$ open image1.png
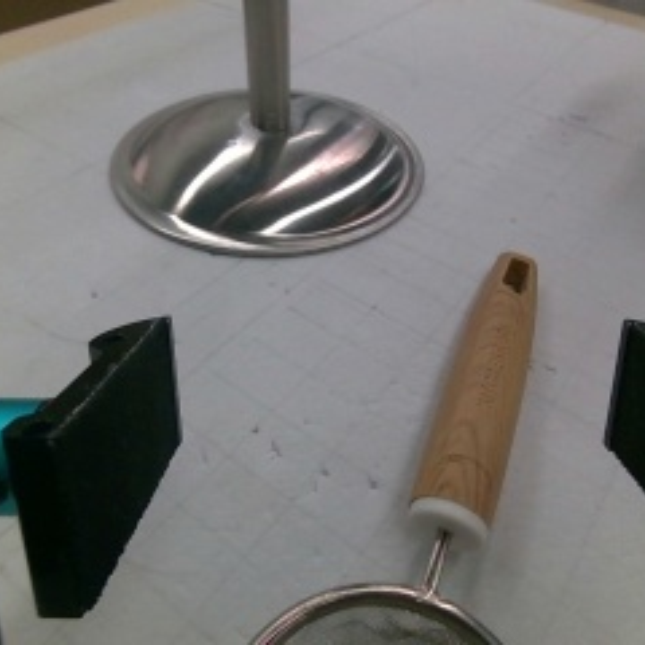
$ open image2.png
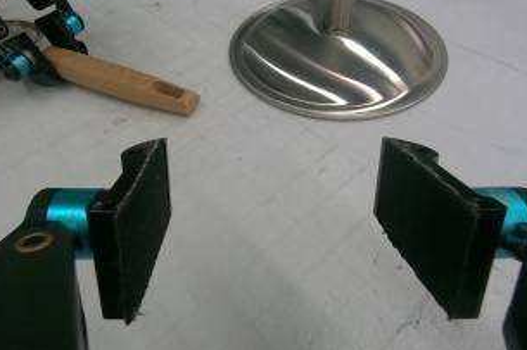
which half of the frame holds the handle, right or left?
left
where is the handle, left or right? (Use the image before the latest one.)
right
